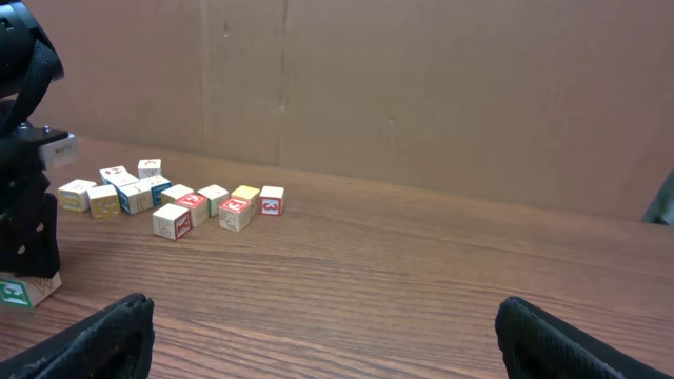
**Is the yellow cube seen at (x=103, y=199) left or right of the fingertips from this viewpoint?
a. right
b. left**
b

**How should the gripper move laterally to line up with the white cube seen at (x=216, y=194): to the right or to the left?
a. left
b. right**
a

